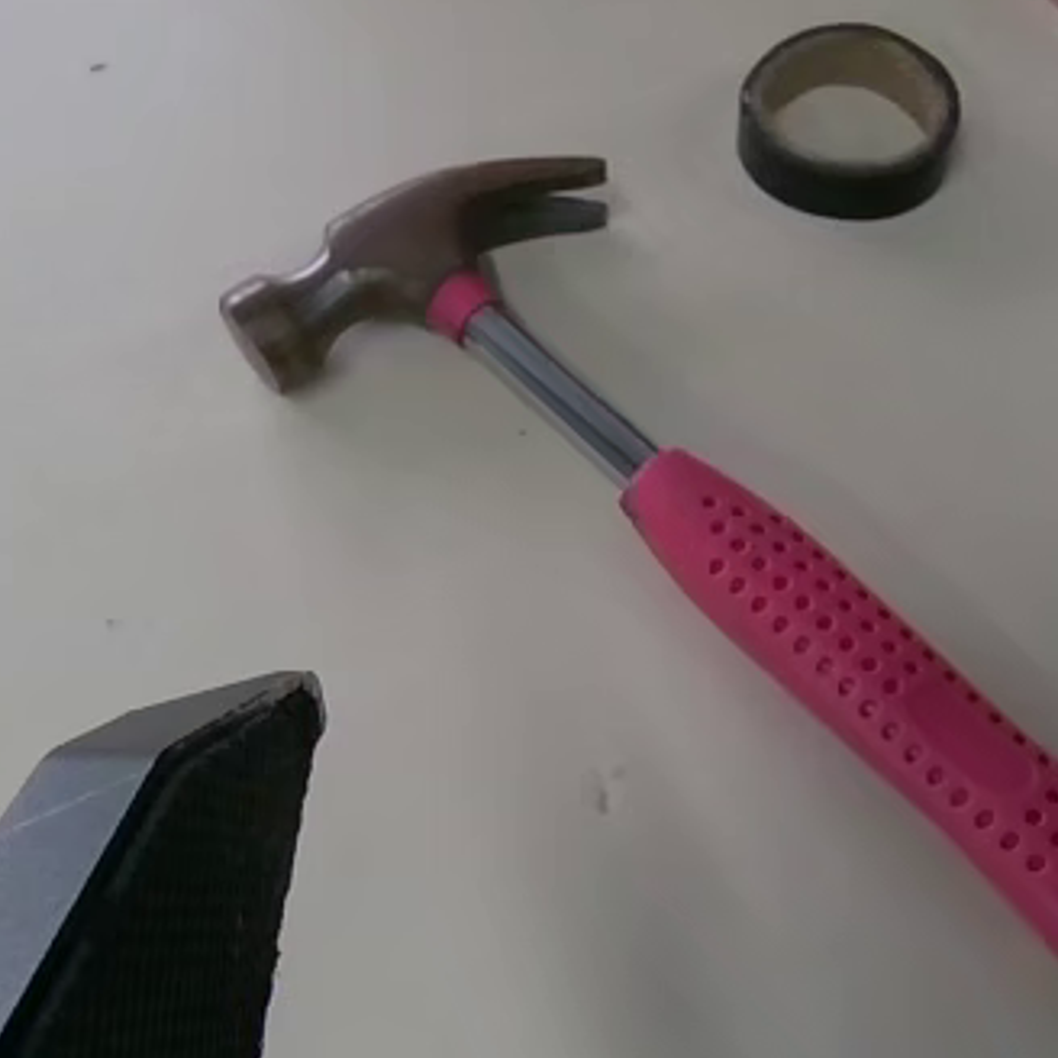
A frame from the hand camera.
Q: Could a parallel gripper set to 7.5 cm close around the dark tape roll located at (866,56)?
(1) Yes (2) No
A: (1)
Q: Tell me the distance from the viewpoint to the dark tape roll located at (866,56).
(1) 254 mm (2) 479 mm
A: (1)
